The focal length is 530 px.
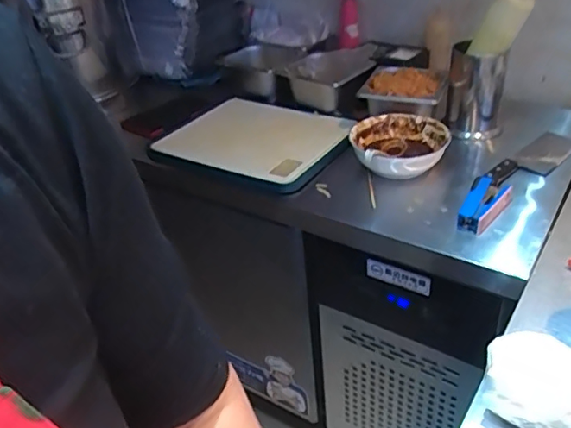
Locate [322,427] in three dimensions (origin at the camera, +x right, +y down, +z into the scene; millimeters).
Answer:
(88, 504, 1249)

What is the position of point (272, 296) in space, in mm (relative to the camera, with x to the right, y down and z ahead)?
(-26, 171, 1101)

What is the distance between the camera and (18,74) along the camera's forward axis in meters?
0.199

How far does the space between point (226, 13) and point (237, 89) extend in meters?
0.314

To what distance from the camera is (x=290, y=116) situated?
1.172 metres

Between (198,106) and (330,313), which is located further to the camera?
(198,106)

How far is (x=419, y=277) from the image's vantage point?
0.822 meters

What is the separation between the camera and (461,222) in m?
0.797

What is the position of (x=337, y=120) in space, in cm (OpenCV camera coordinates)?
(10.8, -19.5, 110.1)

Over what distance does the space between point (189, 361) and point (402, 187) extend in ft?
2.083

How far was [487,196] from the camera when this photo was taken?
817 millimetres

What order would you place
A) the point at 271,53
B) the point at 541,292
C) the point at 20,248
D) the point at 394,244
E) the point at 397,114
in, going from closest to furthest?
the point at 20,248 < the point at 541,292 < the point at 394,244 < the point at 397,114 < the point at 271,53

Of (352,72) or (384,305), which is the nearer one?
(384,305)

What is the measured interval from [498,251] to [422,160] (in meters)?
0.205

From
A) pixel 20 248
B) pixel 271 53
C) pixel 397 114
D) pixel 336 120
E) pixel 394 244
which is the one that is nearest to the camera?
pixel 20 248

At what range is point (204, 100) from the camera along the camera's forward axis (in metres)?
1.293

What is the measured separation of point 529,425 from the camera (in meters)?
0.509

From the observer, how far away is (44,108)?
0.665ft

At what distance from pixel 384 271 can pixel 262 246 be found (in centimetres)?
26.2

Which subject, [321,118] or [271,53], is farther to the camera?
[271,53]

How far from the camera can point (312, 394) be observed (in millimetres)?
1214

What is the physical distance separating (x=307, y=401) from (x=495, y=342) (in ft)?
2.511

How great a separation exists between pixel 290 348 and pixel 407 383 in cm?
28.4
